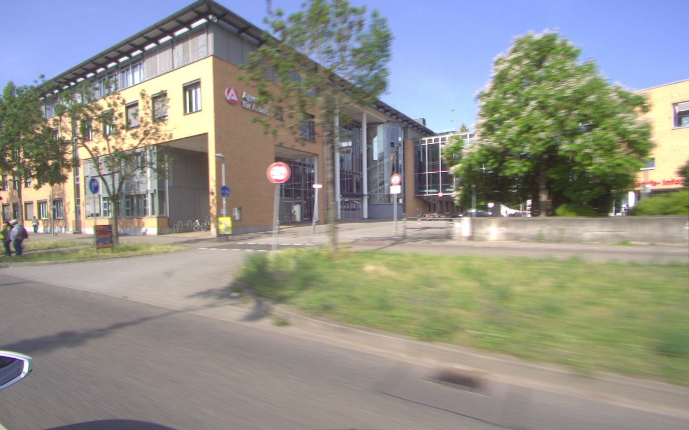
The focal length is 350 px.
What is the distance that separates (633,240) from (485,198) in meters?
10.2

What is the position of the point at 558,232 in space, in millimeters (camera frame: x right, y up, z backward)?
(7630, -356, -12567)

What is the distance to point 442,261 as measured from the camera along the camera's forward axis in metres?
8.98

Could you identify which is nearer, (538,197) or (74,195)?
(538,197)

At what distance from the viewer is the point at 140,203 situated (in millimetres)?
28087

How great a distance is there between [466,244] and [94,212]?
3262cm

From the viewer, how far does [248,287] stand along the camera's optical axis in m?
7.08

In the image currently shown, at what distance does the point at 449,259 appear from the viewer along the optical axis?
30.4 ft

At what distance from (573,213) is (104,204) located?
113 feet

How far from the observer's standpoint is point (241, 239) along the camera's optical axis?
1957cm

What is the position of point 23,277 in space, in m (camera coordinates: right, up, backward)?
(-9.30, -1.55, -10.19)

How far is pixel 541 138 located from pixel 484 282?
35.7 feet

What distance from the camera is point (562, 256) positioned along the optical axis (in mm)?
9594

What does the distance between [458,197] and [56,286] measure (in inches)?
729

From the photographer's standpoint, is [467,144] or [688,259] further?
[467,144]

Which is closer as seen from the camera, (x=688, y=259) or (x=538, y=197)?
(x=688, y=259)

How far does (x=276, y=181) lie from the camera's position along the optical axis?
411 inches

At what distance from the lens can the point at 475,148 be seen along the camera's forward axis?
17.6 metres

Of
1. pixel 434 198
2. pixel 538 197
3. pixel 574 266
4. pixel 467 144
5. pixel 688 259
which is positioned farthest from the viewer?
pixel 434 198

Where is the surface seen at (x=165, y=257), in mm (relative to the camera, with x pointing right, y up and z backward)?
(-6592, -1276, -12939)

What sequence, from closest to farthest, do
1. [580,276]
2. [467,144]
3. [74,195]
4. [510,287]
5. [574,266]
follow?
1. [510,287]
2. [580,276]
3. [574,266]
4. [467,144]
5. [74,195]

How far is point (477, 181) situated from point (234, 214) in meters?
18.9

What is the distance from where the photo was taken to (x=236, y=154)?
2393 centimetres
